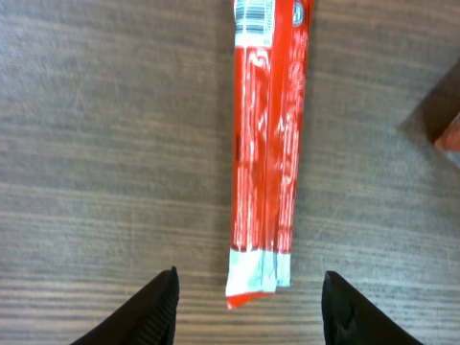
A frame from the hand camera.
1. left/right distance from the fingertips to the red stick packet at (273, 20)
Right 8 millimeters.
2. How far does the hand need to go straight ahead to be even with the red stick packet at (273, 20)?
51 millimeters.
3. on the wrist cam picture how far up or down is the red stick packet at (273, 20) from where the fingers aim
Up 74 millimeters.
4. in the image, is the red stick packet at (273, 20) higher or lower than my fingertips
Higher.
